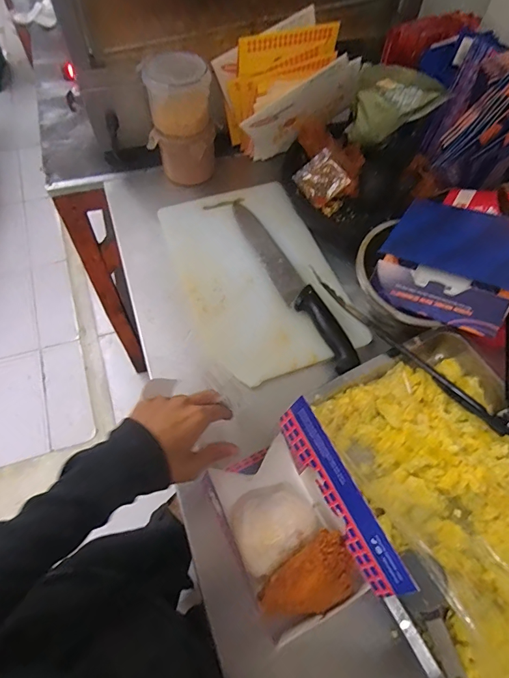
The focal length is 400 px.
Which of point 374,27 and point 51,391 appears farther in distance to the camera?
point 51,391

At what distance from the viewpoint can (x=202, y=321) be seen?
58.8cm

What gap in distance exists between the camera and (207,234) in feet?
2.194

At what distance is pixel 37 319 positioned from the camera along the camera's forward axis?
1.601 m

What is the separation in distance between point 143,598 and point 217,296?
388 mm

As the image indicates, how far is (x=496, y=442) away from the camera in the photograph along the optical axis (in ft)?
1.629

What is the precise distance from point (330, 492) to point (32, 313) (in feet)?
5.217

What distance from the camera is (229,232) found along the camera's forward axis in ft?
2.199

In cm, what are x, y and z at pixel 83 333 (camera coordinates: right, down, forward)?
(-67.6, -2.2, 159.1)

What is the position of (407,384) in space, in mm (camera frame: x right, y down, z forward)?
(205, 61, 539)

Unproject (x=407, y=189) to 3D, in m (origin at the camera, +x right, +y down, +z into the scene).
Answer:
(0.251, -0.247, 0.661)

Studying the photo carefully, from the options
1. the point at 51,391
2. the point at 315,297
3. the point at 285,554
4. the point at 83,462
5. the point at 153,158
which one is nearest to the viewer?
the point at 83,462

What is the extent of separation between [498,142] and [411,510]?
49.5 centimetres

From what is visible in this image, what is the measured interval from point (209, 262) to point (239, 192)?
17.5cm

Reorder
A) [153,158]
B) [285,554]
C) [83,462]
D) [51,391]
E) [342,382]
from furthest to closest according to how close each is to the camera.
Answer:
1. [51,391]
2. [153,158]
3. [342,382]
4. [285,554]
5. [83,462]

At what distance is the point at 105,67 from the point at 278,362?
55.2 centimetres

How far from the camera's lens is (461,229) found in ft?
1.826

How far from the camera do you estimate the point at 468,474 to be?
46.5cm

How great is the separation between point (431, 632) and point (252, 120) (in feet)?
2.312

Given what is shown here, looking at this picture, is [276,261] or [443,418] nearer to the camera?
[443,418]

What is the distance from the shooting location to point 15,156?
6.651 feet

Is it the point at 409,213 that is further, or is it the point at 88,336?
the point at 88,336

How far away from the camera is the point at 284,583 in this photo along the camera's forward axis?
385 millimetres
